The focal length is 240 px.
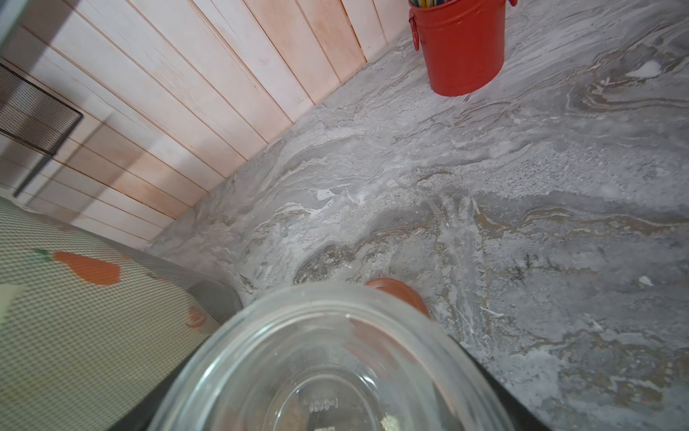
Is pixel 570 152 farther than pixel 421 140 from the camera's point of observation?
No

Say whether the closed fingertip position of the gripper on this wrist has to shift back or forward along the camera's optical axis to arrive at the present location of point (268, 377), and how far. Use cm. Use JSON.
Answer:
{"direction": "back", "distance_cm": 2.3}

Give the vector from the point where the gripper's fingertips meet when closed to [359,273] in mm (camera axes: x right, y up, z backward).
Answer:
(35, -20, -206)

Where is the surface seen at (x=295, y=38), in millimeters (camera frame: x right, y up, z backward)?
(-64, 298, -442)

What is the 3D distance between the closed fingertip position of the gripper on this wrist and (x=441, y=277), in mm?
192

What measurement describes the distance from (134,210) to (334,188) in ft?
1.892

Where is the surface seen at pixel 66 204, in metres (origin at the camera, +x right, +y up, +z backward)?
(-0.633, 0.018, -0.575)

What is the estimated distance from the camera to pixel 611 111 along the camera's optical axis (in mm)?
231

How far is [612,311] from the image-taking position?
0.584 feet

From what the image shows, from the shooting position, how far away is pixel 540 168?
242mm

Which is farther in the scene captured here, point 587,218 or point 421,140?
point 421,140

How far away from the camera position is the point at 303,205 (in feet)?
1.334

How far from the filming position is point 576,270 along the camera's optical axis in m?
0.197

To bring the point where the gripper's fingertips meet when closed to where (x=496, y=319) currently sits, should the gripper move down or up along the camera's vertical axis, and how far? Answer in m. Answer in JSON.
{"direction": "down", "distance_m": 0.037}

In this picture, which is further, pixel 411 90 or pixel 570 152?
pixel 411 90

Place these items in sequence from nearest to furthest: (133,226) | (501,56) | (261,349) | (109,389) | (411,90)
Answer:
(261,349), (109,389), (501,56), (411,90), (133,226)

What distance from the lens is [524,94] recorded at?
0.282 metres

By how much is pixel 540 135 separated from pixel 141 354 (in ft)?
1.543

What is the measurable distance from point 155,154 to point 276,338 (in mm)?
610

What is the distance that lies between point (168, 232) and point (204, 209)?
0.512 ft

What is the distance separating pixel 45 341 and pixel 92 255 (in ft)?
0.286

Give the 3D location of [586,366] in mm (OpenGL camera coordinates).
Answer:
(186, -104, -174)

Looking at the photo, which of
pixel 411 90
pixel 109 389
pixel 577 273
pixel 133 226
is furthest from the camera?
pixel 133 226

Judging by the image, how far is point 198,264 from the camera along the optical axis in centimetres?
50.4

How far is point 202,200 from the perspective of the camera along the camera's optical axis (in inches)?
24.60

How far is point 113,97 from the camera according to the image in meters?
0.446

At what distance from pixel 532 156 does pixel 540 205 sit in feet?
0.178
